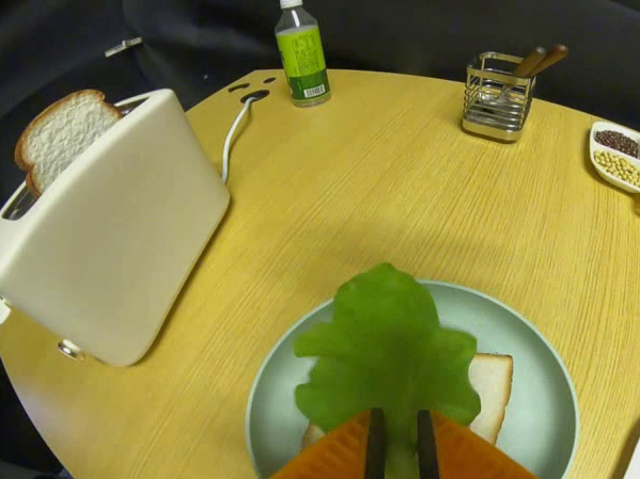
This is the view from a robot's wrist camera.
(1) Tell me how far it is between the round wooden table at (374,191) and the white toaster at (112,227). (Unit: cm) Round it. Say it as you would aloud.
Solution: Twenty-four centimetres
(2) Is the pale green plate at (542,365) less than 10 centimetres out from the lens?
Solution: No
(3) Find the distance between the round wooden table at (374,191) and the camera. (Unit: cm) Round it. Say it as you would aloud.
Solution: Thirty-five centimetres
